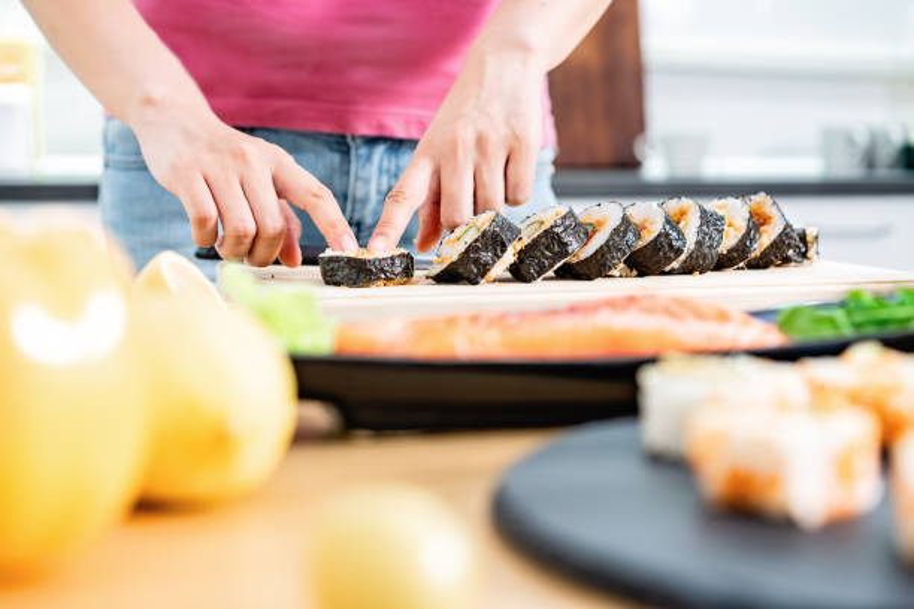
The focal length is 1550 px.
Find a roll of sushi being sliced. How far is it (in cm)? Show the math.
Position in the image: (475, 251)
Edges: (432, 279), (515, 226)
Size in pixels = sqrt((515 - 432)**2 + (279 - 226)**2) = 98 px
Physical size ~ 5.2 cm
Depth = focal length * physical size / size in pixels = 1550 * 5.2 / 98 = 82.2 cm
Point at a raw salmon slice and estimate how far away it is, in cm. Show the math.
Position in the image: (565, 330)
Edges: (336, 339), (771, 326)
Size in pixels = sqrt((771 - 336)**2 + (339 - 326)**2) = 435 px
Physical size ~ 15.1 cm
Depth = focal length * physical size / size in pixels = 1550 * 15.1 / 435 = 53.8 cm
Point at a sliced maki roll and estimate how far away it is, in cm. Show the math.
Position in the image: (366, 267)
Edges: (320, 267), (414, 267)
Size in pixels = 414 - 320 = 94 px
Physical size ~ 4.8 cm
Depth = focal length * physical size / size in pixels = 1550 * 4.8 / 94 = 79.1 cm
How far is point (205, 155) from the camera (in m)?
0.804
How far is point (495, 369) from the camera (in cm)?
50.0
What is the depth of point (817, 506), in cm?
42.4
